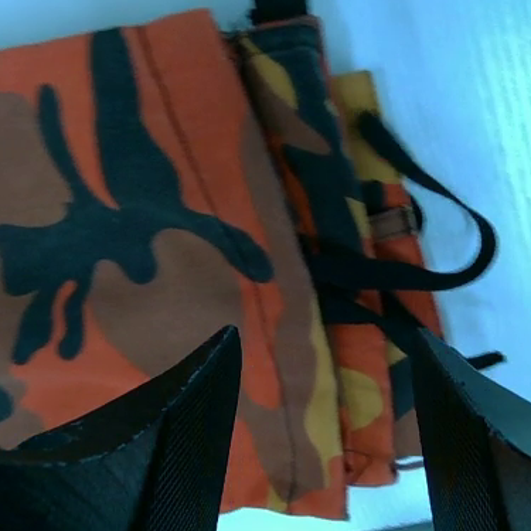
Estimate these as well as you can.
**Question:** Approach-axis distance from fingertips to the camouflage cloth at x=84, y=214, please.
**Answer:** ~5.8cm.

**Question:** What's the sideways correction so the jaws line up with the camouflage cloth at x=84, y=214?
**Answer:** Left by 8.5cm.

